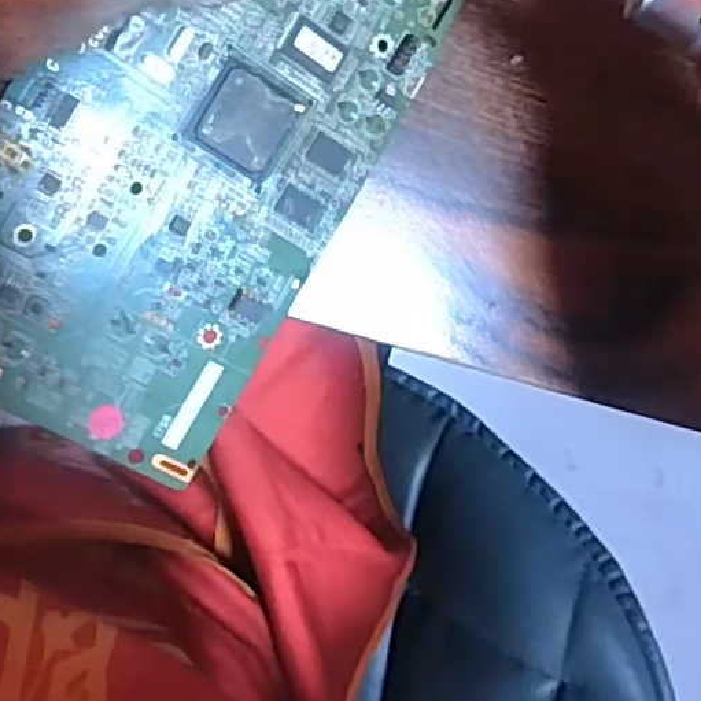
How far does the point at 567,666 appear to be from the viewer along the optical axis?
551mm

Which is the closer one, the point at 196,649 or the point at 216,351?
the point at 216,351

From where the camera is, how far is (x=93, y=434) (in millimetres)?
231

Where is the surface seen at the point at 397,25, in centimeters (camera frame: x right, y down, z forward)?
(1.4, -9.7, 23.4)

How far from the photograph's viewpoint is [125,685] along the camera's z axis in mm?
278

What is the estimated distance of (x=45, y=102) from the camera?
19.3 cm

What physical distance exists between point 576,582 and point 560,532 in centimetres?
3.0

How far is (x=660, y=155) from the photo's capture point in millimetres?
271

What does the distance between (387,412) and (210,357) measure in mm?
396

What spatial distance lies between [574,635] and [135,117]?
1.466ft

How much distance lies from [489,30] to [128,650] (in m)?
0.232

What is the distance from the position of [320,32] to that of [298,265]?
0.225ft

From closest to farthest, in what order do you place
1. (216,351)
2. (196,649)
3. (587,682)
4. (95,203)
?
1. (95,203)
2. (216,351)
3. (196,649)
4. (587,682)

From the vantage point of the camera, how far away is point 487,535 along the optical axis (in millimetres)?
584

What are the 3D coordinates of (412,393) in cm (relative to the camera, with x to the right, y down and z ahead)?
(4.0, 2.6, 64.7)

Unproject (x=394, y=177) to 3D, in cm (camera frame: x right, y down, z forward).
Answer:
(1.3, -5.4, 25.4)

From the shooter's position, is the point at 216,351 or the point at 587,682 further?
the point at 587,682

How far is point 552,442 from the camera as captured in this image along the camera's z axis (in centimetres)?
116.3

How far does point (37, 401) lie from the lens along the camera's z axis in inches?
8.62

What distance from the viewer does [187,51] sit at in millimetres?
207

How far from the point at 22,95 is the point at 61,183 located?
25 mm

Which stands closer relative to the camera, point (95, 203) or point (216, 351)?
point (95, 203)

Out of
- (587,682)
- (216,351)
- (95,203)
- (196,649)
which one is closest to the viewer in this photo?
(95,203)
